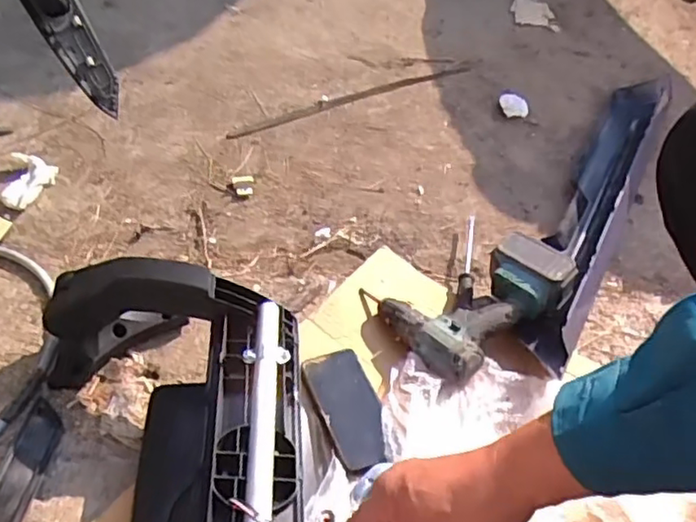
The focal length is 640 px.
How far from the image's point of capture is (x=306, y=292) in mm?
956

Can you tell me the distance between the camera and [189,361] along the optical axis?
85.4cm

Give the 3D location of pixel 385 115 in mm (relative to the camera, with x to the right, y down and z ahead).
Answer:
(72, -281, 1241)

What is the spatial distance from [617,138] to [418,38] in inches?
19.29

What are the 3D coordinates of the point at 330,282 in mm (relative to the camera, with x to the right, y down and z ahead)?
(-27, 33, 980)

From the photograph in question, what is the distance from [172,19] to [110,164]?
0.533 metres

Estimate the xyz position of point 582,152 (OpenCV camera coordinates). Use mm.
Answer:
(434, -201, 1194)

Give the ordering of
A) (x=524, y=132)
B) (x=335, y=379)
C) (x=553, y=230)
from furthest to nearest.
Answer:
(x=524, y=132)
(x=553, y=230)
(x=335, y=379)

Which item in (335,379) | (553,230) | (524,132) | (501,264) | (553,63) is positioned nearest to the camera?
(335,379)

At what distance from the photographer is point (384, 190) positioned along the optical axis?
111.7 centimetres

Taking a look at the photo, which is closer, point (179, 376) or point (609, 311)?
point (179, 376)

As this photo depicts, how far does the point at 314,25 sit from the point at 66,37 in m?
0.675

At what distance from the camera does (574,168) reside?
46.71 inches

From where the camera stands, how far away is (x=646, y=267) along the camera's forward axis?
1.059 m

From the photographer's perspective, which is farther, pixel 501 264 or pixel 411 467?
pixel 501 264

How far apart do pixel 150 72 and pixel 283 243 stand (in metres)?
0.534

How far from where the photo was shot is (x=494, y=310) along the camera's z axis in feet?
2.869

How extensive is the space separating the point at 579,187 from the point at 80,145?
88.4 centimetres

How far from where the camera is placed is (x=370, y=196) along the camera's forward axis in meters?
1.102

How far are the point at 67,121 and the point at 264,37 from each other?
0.465 meters

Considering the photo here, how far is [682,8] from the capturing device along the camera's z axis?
152.9 cm

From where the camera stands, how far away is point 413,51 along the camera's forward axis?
1396 mm

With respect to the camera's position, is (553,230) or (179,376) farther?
(553,230)
